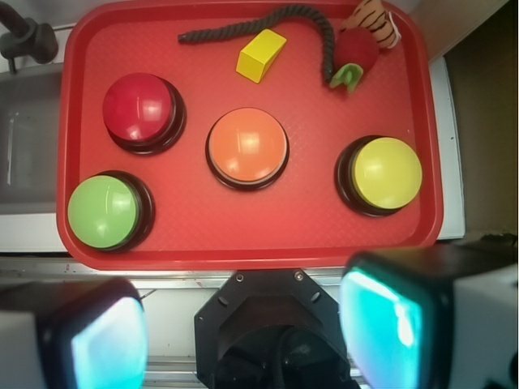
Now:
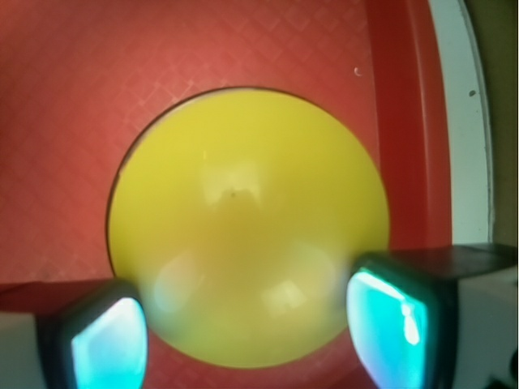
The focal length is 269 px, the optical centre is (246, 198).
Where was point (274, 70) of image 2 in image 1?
[381, 131]
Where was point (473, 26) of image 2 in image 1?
[454, 112]
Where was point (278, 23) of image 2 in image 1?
[382, 115]
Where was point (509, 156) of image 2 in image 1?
[467, 162]
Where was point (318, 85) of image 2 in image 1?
[395, 136]
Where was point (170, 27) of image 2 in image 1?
[349, 116]
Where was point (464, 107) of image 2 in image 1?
[448, 144]
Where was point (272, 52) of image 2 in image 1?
[380, 125]
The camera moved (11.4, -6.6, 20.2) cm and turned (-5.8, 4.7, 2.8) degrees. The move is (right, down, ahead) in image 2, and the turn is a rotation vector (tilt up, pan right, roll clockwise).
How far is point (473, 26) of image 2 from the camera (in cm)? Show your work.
Same point in image 1: (454, 112)
Lens distortion: too large to triangulate
Depth by eye ≈ 10.9 cm
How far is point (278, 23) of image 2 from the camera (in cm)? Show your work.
Same point in image 1: (382, 115)
Lens distortion: too large to triangulate
Depth by eye ≈ 9.8 cm
